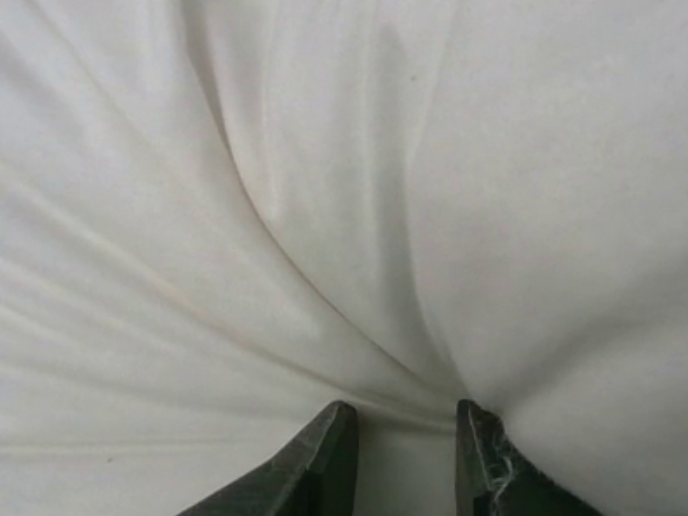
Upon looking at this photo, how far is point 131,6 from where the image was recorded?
0.158 m

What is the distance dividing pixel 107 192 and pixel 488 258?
75 mm

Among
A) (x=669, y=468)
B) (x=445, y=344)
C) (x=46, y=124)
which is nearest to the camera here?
(x=669, y=468)

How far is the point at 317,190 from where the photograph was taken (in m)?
0.138

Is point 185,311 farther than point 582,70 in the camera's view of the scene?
Yes

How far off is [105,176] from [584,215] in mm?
90

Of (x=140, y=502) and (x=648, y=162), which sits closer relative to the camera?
(x=648, y=162)

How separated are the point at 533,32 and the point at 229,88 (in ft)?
0.195

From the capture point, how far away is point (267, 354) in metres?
0.141

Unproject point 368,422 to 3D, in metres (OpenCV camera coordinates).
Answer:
(0.005, 0.031, 0.140)

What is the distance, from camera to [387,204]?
0.432 feet

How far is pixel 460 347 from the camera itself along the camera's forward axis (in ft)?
0.419

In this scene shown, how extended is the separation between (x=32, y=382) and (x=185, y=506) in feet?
0.129

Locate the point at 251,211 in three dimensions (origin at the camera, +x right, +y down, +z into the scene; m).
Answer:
(-0.017, -0.008, 0.146)

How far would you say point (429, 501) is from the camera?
0.131m

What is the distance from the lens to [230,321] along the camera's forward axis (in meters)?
0.142

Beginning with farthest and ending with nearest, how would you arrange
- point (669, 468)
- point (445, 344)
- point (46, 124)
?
point (46, 124) > point (445, 344) > point (669, 468)

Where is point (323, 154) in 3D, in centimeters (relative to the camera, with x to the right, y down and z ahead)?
(-0.3, -1.8, 13.7)

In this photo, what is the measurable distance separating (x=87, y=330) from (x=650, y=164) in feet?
0.348

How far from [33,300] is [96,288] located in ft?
0.043

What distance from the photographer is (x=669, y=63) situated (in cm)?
11.0

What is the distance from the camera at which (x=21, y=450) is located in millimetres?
150

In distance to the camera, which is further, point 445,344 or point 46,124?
point 46,124
